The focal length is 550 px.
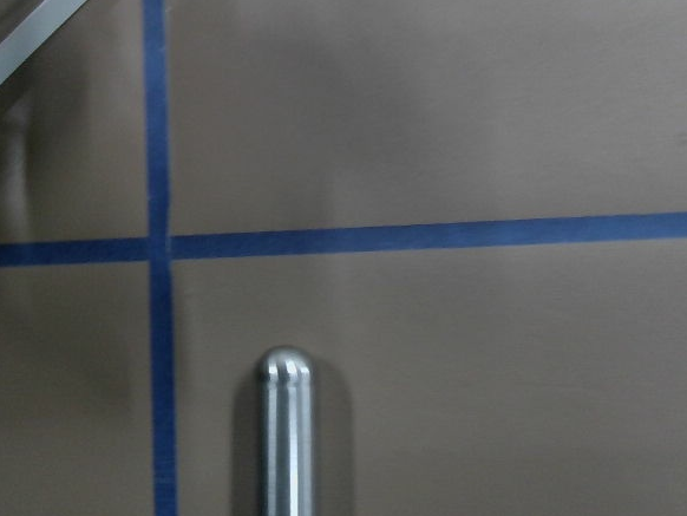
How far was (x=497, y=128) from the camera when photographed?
0.705 ft

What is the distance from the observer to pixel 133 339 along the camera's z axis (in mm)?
221

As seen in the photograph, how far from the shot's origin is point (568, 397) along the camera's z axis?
0.206 m

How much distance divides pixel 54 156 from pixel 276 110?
9.6 centimetres

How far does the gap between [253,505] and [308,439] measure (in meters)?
0.040

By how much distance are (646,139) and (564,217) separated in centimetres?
4.3

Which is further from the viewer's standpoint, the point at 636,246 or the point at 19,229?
the point at 19,229

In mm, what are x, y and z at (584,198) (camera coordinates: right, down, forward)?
(92, -22, 210)

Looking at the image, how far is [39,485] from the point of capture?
0.724 ft

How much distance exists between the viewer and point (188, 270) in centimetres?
22.1

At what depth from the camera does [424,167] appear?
0.216 metres

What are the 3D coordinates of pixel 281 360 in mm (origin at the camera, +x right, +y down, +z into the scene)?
(-23, 37, 199)

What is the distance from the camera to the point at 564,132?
21.3 centimetres

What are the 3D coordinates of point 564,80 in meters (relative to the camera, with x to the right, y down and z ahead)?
(0.086, -0.069, 0.214)

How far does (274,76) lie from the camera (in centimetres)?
22.4

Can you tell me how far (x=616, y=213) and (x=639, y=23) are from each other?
7.5cm

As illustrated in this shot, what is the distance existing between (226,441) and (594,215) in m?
0.167

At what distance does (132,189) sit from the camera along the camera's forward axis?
0.740ft

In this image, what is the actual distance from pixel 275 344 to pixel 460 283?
0.076 m
